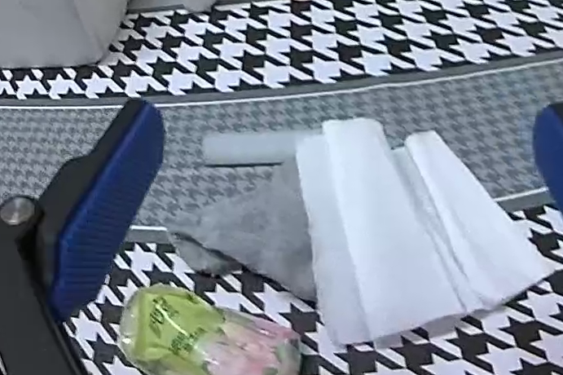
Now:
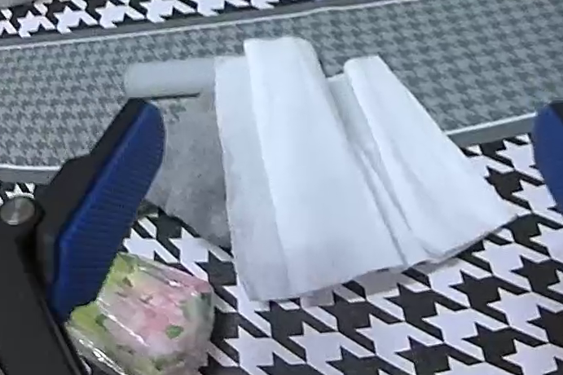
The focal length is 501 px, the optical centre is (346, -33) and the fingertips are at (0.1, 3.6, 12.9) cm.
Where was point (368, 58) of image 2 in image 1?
[427, 133]
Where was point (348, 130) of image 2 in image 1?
[414, 199]
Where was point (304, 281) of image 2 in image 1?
[380, 328]
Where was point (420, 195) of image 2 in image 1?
[475, 253]
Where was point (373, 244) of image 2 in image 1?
[438, 296]
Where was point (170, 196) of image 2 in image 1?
[262, 257]
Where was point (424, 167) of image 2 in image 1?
[478, 230]
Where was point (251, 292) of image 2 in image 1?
[333, 337]
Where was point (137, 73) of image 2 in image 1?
[212, 142]
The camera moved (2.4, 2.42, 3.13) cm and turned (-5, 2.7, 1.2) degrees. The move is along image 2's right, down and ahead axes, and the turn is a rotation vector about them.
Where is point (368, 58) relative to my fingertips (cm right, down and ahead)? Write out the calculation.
Same point in image 1: (427, 133)
Lens distortion: too large to triangulate
Depth by eye ≈ 25.4 cm
Right of the camera = (x - centre x) × depth / focal length = (368 - 346) × 25.4 / 501 = 1.1 cm
Down from the camera = (y - centre y) × depth / focal length = (58 - (-33)) × 25.4 / 501 = 4.6 cm
Offset = (right, down, depth) - fingertips = (1.1, 4.6, 25.4) - (0.1, 3.6, 12.9) = (1.0, 1.0, 12.5) cm
Between the fingers? no
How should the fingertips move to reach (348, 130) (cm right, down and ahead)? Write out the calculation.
Same point in image 1: (414, 199)
Lens distortion: too large to triangulate
Depth by eye ≈ 20.3 cm
Right of the camera ≈ 0.1 cm
Down from the camera ≈ 6.9 cm
Offset = (right, down, depth) - fingertips = (0.1, 6.9, 20.3) - (0.1, 3.6, 12.9) = (0.0, 3.3, 7.4) cm
Between the fingers? no
